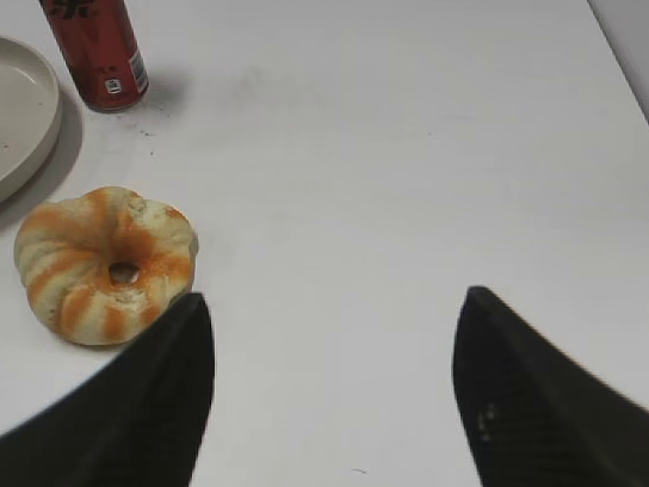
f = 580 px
**Question:** Can you tell me whether point (129,170) or point (351,7) is closer to the camera? Reply in plain English.
**Answer:** When point (129,170) and point (351,7) are compared by distance to the camera, the closer is point (129,170).

**Question:** If you stretched a string from point (263,69) straight to point (382,161), how long would it be? Reply in plain English.
**Answer:** As the crow flies, point (263,69) to point (382,161) is 6.1 inches.

**Question:** Point (148,240) nearer to the lens than point (60,191)? Reply YES or NO.
**Answer:** YES

**Question:** How far from point (129,170) is point (148,240)? Reply in plain English.
**Answer:** The actual distance between point (148,240) and point (129,170) is close to 4.2 inches.

**Question:** Seen from the camera, which is farther off, point (418,324) or point (263,69)? Reply in plain English.
**Answer:** Between point (418,324) and point (263,69), the object deeper in the scene is point (263,69).

**Question:** Report the depth value at point (382,161). Reply in plain English.
**Answer:** Point (382,161) appears at a camera distance of 17.9 inches.

